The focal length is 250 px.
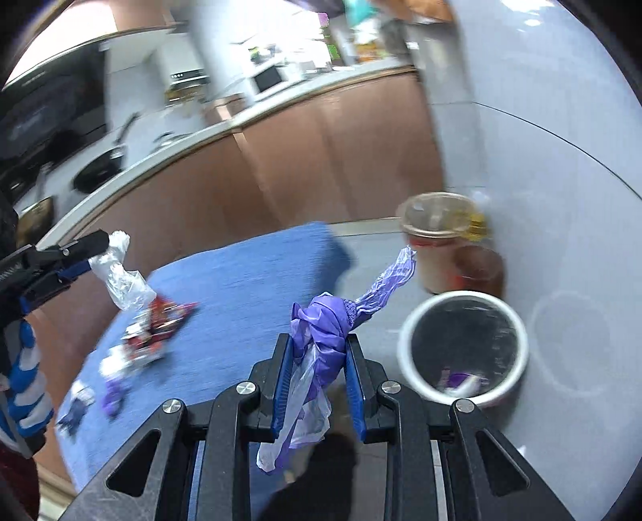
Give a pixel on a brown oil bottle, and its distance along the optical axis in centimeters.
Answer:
[481, 268], 52.2 centimeters

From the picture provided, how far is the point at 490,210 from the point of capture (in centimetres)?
63.1

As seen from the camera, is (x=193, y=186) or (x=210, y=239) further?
(x=210, y=239)

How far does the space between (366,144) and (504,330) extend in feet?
2.802

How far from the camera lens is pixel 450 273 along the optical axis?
0.592 m

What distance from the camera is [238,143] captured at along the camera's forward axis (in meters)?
1.065

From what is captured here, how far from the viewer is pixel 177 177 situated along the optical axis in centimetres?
80.7

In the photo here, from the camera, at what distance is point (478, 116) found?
491 mm

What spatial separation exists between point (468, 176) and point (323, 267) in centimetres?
68.0

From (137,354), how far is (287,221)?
45.24 inches

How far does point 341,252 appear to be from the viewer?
0.416m

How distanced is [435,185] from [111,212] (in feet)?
4.060

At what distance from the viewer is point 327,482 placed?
1.470 feet

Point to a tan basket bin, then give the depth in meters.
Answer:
[437,237], 0.605 meters

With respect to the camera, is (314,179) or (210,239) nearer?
(210,239)

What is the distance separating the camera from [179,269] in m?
0.548

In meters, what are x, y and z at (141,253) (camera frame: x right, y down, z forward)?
(-0.614, -0.090, 0.701)

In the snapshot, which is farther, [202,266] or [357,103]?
[357,103]

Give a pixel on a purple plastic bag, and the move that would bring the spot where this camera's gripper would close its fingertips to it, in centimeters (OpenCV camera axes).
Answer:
(325, 325), offset (0.3, -1.5, -1.8)

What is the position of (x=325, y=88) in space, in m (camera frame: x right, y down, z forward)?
(0.034, -0.761, 0.771)
